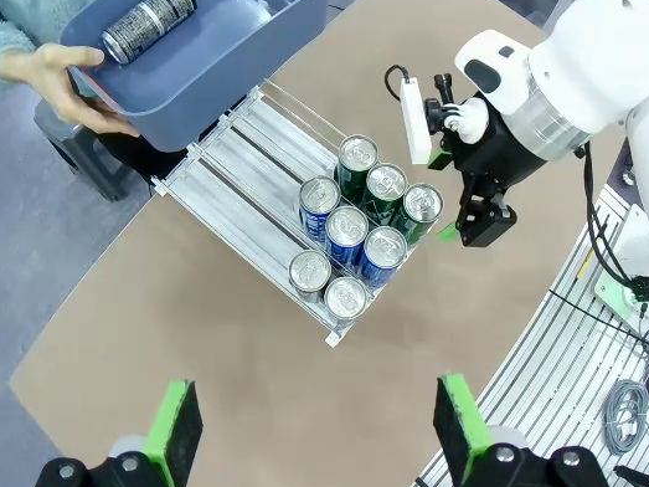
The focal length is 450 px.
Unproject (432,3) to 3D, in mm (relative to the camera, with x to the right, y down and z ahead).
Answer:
(222, -491, 806)

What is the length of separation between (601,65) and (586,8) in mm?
43

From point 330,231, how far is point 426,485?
0.471 meters

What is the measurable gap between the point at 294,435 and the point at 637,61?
60.3cm

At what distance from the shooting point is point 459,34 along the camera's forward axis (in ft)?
2.574

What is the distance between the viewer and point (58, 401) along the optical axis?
1.989 ft

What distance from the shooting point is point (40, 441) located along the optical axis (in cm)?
136.2

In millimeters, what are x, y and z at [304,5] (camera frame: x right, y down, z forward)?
(-21, -255, 433)

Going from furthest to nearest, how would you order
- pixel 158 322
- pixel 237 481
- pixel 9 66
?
pixel 158 322
pixel 237 481
pixel 9 66

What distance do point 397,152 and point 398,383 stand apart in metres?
0.364

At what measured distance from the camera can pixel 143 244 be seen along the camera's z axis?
673mm

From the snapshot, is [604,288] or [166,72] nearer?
[166,72]

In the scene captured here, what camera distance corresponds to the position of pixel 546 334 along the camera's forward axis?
77.7 cm

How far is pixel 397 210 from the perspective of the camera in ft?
1.873

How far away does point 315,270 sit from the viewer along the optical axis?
0.537 meters

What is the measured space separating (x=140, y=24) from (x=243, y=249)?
35.6 centimetres

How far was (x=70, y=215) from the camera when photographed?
1.608 m

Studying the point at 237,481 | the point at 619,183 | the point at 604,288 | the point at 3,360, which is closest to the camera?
the point at 237,481

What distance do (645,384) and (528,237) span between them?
1.548 ft

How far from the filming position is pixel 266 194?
0.688 meters

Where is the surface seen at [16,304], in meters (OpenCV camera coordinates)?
(-1.248, 0.247, 1.502)

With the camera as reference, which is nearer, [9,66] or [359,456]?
[9,66]

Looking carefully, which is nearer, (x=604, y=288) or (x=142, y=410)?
(x=142, y=410)
